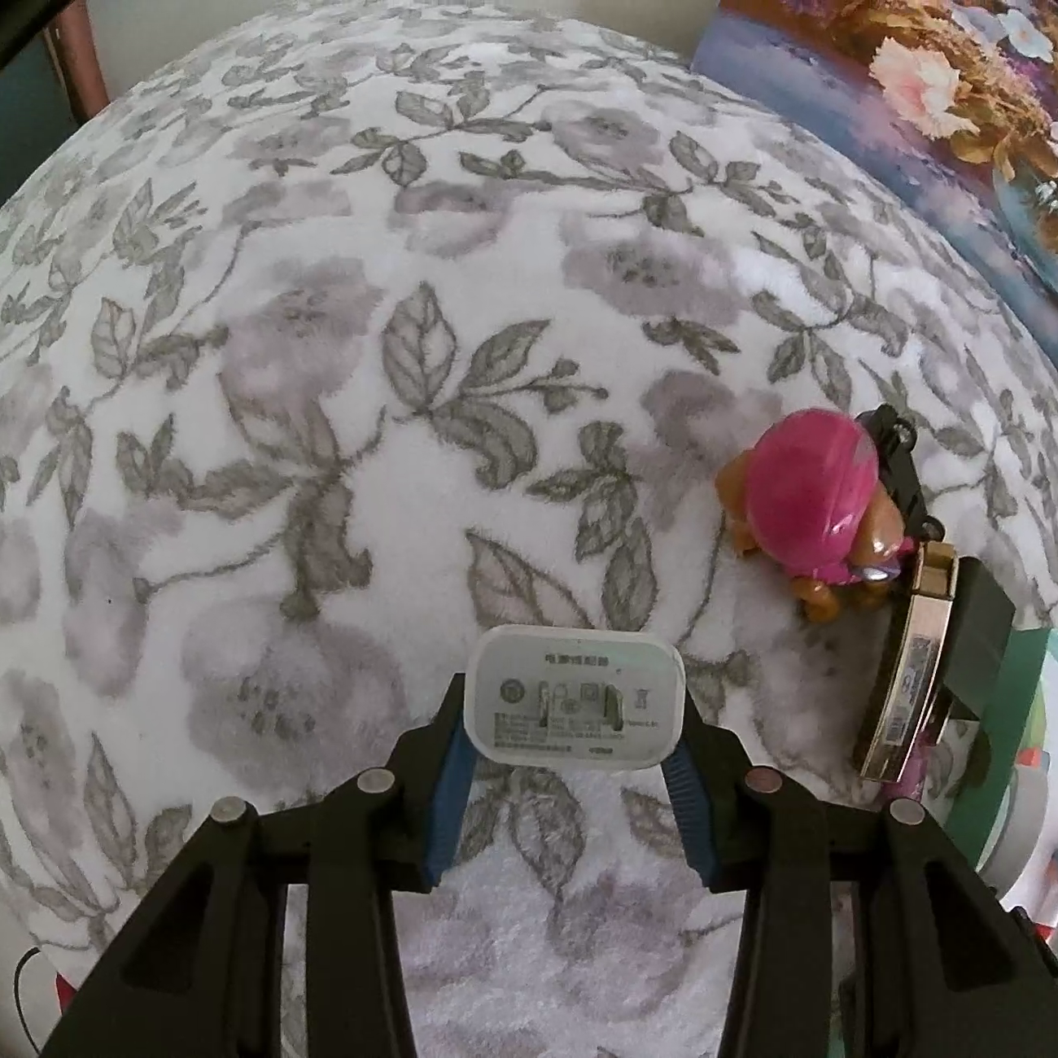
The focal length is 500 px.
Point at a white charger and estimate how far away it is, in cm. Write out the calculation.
Pixel: (548, 696)
Edge pixels: (465, 692), (683, 704)
Span in the image = sqrt((683 - 465)**2 + (704 - 692)**2) = 218 px
Actual span ~ 3.9 cm
Depth = focal length * actual span / span in the image = 500 * 3.9 / 218 = 8.9 cm
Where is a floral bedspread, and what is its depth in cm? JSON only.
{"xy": [386, 336], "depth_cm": 14.4}
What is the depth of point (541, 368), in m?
0.15
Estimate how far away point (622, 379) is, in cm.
15.5
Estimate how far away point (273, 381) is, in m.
0.14
